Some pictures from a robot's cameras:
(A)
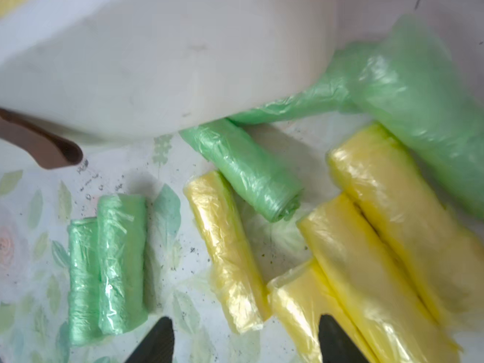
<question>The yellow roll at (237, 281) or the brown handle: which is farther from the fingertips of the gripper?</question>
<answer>The brown handle</answer>
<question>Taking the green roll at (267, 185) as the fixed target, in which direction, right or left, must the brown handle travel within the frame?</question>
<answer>Right</answer>
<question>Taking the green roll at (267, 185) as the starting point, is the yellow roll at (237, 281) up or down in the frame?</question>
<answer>Down</answer>
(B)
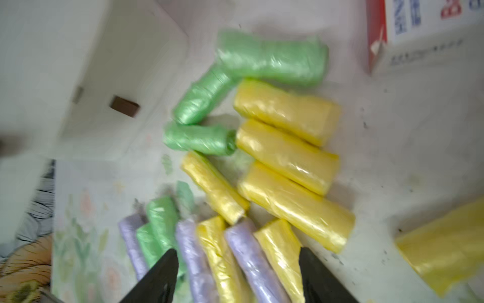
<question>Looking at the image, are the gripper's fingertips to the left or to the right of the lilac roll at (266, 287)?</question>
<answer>Left</answer>
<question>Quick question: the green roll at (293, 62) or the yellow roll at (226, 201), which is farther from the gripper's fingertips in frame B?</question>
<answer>The green roll</answer>
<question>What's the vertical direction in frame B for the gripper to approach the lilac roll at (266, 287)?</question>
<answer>Down</answer>
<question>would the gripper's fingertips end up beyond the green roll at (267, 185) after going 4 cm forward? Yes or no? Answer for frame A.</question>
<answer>No</answer>
